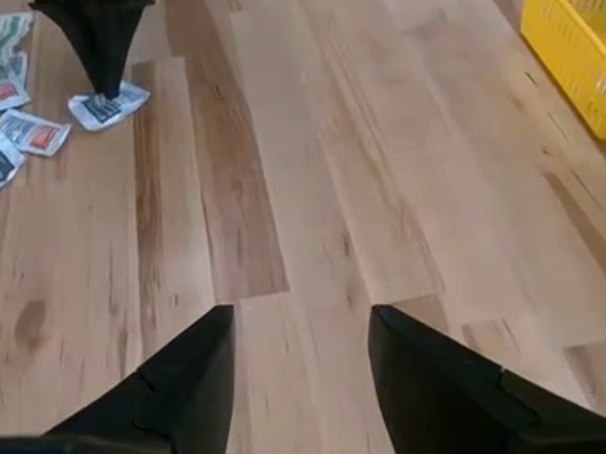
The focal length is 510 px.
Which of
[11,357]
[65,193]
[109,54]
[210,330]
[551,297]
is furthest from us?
[109,54]

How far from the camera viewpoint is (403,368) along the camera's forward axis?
87 millimetres

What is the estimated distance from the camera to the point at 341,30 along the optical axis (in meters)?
0.43

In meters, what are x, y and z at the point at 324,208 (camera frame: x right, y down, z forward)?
(0.013, -0.012, 0.330)

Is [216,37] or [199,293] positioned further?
[216,37]

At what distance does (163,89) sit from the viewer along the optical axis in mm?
394

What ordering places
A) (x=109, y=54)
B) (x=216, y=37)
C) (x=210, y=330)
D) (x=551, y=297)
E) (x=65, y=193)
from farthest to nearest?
(x=216, y=37) > (x=109, y=54) > (x=65, y=193) > (x=551, y=297) > (x=210, y=330)

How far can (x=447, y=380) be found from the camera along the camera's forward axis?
0.07m

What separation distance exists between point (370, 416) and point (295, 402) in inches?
1.49

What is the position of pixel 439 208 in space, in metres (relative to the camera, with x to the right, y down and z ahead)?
(0.085, -0.011, 0.330)

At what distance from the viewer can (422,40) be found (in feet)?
1.38

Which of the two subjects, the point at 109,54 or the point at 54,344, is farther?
the point at 109,54

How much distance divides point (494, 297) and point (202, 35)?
31.1cm

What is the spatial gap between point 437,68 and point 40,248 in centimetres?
31.6

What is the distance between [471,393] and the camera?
68mm

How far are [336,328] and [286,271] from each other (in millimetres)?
46

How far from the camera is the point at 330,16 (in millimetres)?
441

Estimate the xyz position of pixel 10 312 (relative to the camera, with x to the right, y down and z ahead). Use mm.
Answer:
(-174, 51, 288)

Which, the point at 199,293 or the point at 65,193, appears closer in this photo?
the point at 199,293

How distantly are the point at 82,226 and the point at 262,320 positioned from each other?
137 mm

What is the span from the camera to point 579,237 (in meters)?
0.32

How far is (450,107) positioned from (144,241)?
236 mm

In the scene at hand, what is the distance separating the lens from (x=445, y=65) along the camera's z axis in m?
0.40
